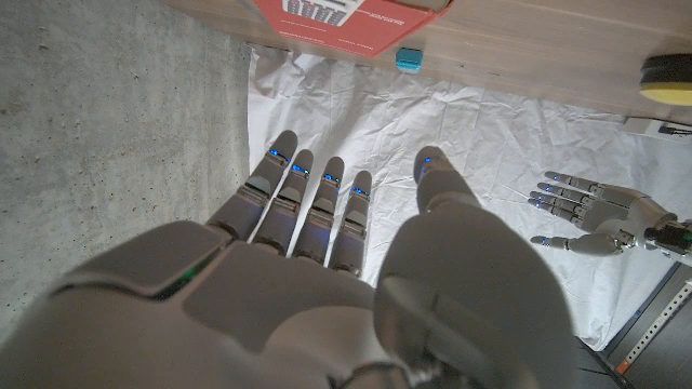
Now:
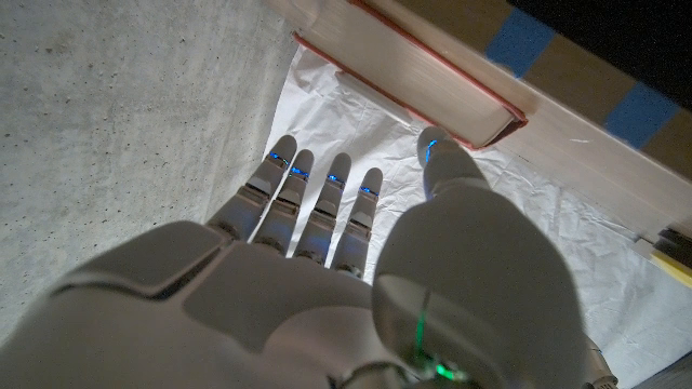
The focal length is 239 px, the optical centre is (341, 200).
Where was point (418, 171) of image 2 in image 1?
[401, 134]
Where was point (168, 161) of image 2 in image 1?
[156, 204]
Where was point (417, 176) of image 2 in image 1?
[402, 140]
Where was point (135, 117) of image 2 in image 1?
[111, 164]
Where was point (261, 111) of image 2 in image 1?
[234, 135]
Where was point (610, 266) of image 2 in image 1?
[610, 155]
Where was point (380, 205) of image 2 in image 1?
[375, 182]
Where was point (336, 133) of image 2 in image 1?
[312, 129]
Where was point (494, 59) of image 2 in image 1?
out of view
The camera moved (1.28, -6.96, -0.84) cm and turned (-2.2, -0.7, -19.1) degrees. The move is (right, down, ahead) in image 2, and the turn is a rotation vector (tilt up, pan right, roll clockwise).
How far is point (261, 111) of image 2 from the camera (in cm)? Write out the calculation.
Same point in image 1: (234, 135)
Lens distortion: small, but non-square pixels can throw off triangulation
Estimated depth ≈ 90.6 cm
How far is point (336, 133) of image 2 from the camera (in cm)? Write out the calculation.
Same point in image 1: (312, 129)
Lens distortion: small
With the camera's turn undone = (312, 129) rotated by (2.2, 0.7, 19.1) degrees = (341, 114)
Disparity in y = 114 - 133 = -19 px
Pixels from centre = 114 - 200 = -86 px
Depth = (focal length × move down - pixels from centre × move ahead) / disparity = (239 × (-6.96) - (-86) × (-0.84)) / (-19) = (-1663.44 - 72.24) / (-19) = -1735.68 / (-19) = 91.4 cm
